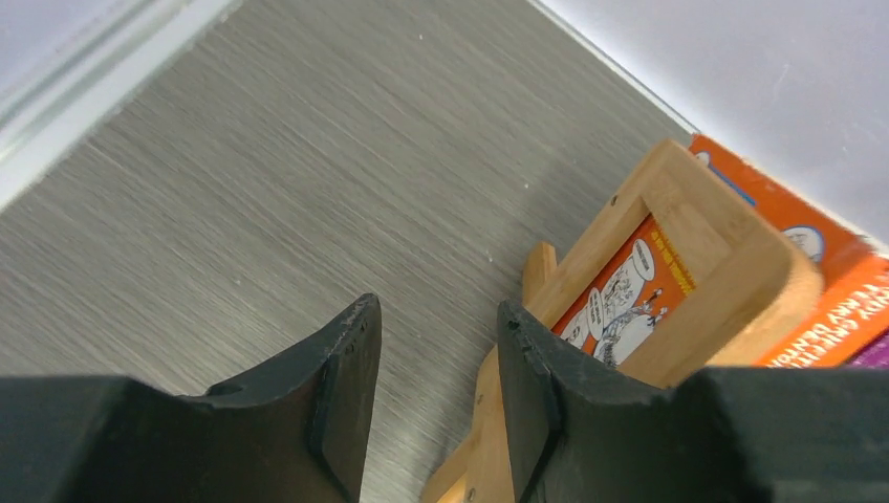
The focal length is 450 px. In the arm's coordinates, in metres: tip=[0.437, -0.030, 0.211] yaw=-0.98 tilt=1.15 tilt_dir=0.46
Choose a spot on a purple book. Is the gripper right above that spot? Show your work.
Purple book: pixel (877, 355)
Going straight down, the gripper lands at: (369, 343)
Gap right in the picture ≈ 0.121 m
Gap up in the picture ≈ -0.016 m
Picture right, in the arm's axes = (cos(yaw), sin(yaw)) = (cos(-0.98), sin(-0.98)) = (0.557, -0.830)
Picture up, in the arm's axes = (-sin(yaw), cos(yaw)) = (0.830, 0.557)
Move = gap right × picture right + gap up × picture up = 0.121 × (0.557, -0.830) + (-0.016) × (0.830, 0.557) = (0.054, -0.109) m
Target = tip + move = (0.437, -0.030) + (0.054, -0.109) = (0.491, -0.139) m
Length of the move = √(0.054² + (-0.109)²) = 0.122 m
Lined up (within 0.02 m)? 0.122 ≥ 0.02, so no
